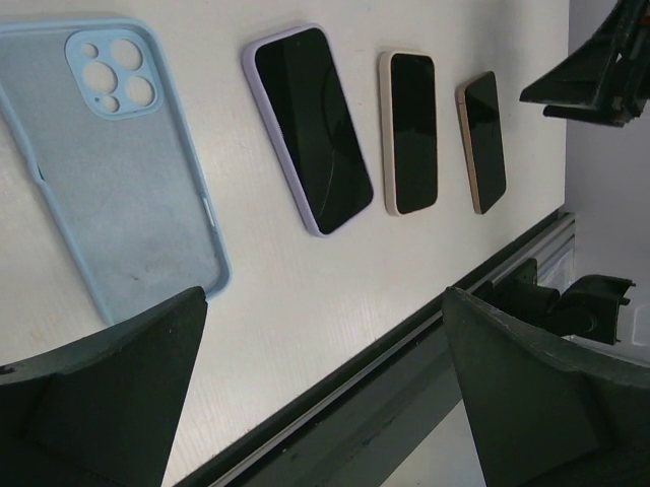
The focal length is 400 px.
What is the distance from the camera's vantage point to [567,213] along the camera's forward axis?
2.500ft

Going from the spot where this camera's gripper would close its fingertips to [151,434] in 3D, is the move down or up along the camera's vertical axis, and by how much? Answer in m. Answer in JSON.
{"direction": "down", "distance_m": 0.032}

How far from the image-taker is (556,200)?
2.266ft

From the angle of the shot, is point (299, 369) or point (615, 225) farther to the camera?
point (615, 225)

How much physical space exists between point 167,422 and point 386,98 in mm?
313

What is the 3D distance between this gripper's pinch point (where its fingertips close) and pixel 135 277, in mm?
140

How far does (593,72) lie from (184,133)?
0.383 metres

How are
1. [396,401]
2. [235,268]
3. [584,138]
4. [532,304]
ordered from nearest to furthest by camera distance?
1. [235,268]
2. [396,401]
3. [532,304]
4. [584,138]

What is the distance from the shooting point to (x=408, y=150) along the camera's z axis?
0.374 meters

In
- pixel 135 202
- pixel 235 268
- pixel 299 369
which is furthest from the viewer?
pixel 299 369

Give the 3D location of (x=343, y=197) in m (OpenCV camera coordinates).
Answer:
(0.014, -0.043, 0.324)

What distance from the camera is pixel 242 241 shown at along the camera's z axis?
280 mm

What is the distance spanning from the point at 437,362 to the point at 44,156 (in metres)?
0.434

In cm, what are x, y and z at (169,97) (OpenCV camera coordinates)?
(-9.2, -8.9, 23.2)

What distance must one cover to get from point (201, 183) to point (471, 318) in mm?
190

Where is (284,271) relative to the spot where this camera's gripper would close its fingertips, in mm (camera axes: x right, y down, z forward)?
(-31, -1, 159)

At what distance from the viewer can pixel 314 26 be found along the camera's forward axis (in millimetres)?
284

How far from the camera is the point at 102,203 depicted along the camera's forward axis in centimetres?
21.6

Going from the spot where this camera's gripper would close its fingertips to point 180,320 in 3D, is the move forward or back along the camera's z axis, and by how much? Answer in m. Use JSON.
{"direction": "back", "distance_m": 0.025}

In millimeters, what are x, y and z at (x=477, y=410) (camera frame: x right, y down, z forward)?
(44, 47, 115)

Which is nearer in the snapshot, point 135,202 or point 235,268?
point 135,202

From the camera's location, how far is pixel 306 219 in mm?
309

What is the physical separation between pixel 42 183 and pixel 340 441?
0.320m

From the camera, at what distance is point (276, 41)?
265 mm

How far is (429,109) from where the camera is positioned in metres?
0.386

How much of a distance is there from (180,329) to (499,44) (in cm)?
52.3
